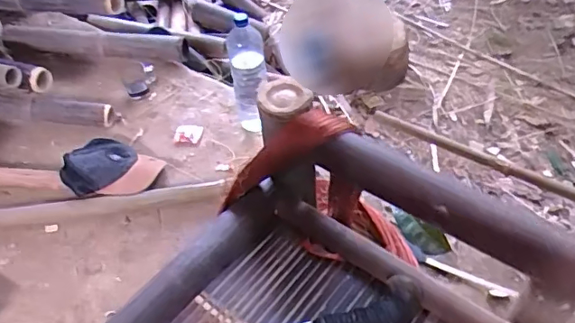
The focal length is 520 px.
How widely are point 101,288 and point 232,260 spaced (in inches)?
19.98

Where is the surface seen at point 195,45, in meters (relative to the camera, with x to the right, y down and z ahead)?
(-0.306, -0.386, 1.712)

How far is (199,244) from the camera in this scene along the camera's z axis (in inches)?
27.47

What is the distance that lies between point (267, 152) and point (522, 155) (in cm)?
115.6

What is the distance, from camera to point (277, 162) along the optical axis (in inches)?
28.07

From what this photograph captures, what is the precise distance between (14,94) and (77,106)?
0.174 m

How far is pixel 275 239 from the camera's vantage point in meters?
0.724

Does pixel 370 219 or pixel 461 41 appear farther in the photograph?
pixel 461 41

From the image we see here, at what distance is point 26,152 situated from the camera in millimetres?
1295

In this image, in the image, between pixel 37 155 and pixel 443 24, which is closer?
pixel 37 155

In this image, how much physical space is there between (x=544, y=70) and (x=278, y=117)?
146.8 cm

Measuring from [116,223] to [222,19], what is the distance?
99.5 centimetres

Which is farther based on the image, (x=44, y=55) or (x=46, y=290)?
(x=44, y=55)

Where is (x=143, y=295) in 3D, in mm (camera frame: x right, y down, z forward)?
(-178, 166, 652)

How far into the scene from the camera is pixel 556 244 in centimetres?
54.0

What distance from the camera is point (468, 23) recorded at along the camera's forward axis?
204.6cm

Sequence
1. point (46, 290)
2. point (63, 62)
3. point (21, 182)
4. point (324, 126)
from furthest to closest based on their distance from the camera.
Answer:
point (63, 62) > point (21, 182) > point (46, 290) > point (324, 126)

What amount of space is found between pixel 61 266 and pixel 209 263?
0.557m

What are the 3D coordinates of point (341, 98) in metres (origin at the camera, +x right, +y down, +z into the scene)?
(0.183, -0.213, 1.768)

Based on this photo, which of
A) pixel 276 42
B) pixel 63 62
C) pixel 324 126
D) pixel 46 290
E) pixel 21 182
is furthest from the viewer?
pixel 276 42

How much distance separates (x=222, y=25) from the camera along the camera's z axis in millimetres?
1887

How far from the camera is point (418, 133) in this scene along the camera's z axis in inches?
55.34

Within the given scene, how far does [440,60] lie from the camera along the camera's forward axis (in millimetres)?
1871
